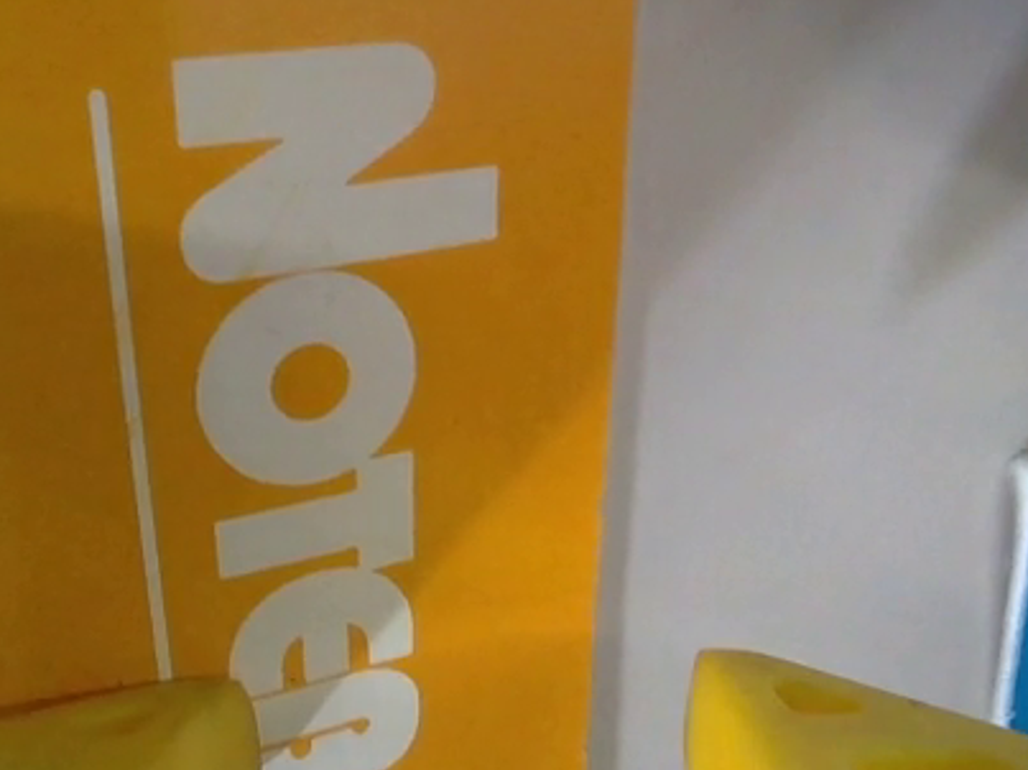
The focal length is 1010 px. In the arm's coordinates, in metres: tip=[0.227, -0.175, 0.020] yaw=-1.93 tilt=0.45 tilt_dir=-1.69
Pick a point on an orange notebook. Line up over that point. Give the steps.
Orange notebook: at (228, 360)
Where the gripper would land: (428, 677)
Error right in the picture ≈ -0.017 m
Error up in the picture ≈ 0.035 m
Picture right, in the arm's axes = (cos(yaw), sin(yaw)) = (cos(-1.93), sin(-1.93)) = (-0.352, -0.936)
Picture up, in the arm's axes = (-sin(yaw), cos(yaw)) = (0.936, -0.352)
Move = error right × picture right + error up × picture up = -0.017 × (-0.352, -0.936) + 0.035 × (0.936, -0.352) = (0.039, 0.004) m
New position = tip + move = (0.227, -0.175) + (0.039, 0.004) = (0.266, -0.171) m
Length of the move = √(0.039² + 0.004²) = 0.039 m
Lined up before moving (within 0.02 m)? 0.039 ≥ 0.02, so no
